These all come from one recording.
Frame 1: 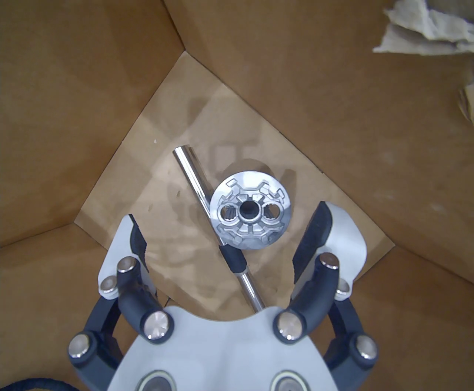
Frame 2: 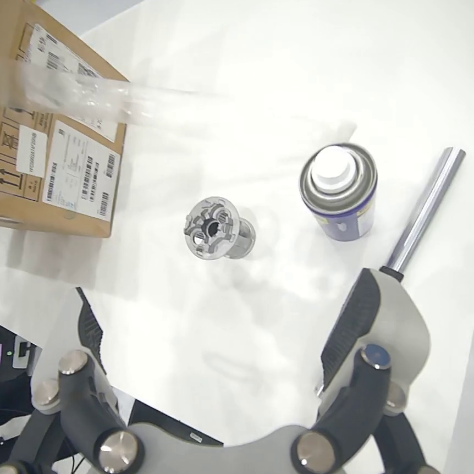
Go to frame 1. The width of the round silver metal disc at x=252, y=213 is 0.055 m.
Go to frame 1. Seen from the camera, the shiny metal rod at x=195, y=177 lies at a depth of 0.166 m.
